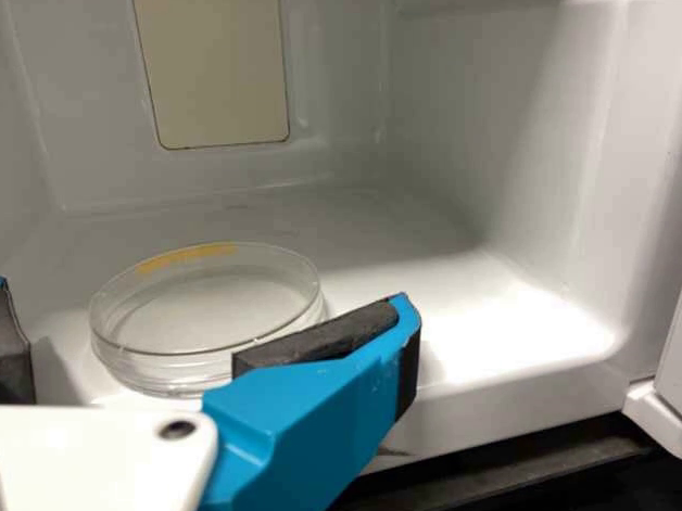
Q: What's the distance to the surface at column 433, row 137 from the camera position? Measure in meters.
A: roughly 0.356m
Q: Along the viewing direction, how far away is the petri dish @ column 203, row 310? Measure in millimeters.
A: roughly 233mm
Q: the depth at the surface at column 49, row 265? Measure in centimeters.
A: roughly 30.5cm
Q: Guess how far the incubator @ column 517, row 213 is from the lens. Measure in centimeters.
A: roughly 26.4cm
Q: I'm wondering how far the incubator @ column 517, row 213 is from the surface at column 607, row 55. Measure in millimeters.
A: roughly 92mm
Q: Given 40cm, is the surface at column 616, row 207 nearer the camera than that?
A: yes
